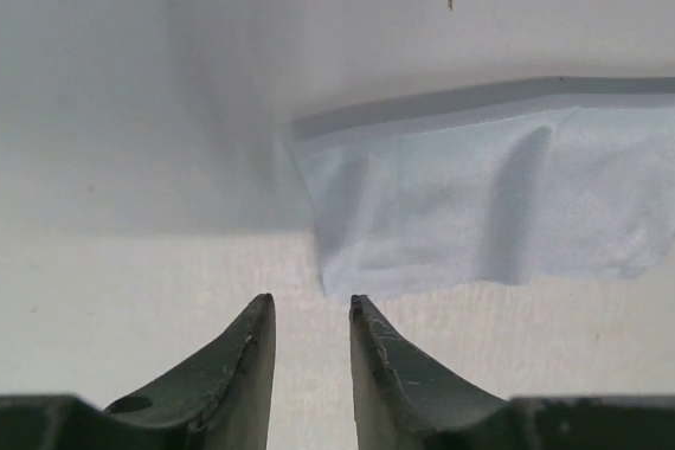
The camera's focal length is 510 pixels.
Relative to the jaws, the side-to-side position of the cloth at (507,192) is 67 mm to the right.
